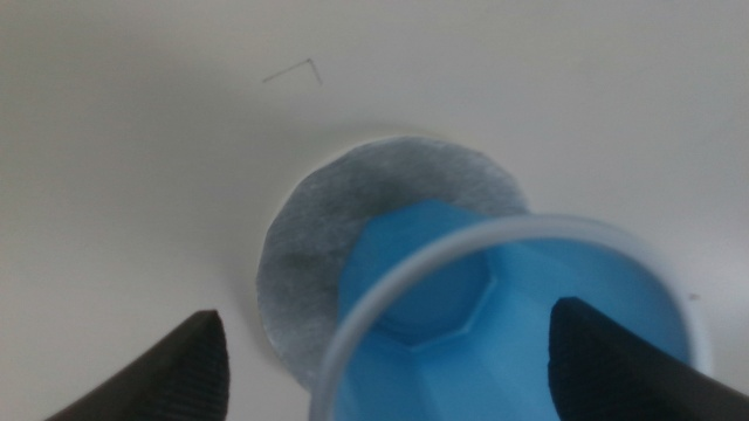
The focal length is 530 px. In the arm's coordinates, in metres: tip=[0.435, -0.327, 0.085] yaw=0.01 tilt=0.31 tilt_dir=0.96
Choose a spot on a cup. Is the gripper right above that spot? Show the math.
Cup: at (468, 294)
Going straight down, the gripper lands at: (358, 277)
Gap right in the image ≈ 0.040 m
Gap up in the image ≈ -0.010 m
Image right, in the arm's axes = (cos(yaw), sin(yaw)) = (cos(0.01), sin(0.01)) = (1.000, 0.010)
Image up, in the arm's axes = (-sin(yaw), cos(yaw)) = (-0.010, 1.000)
Move = gap right × image right + gap up × image up = 0.040 × (1.000, 0.010) + (-0.010) × (-0.010, 1.000) = (0.040, -0.010) m
New position = tip + move = (0.435, -0.327) + (0.040, -0.010) = (0.475, -0.337) m
Distance to move = √(0.040² + (-0.010)²) = 0.041 m
Lined up (within 0.02 m)? 0.041 ≥ 0.02, so no
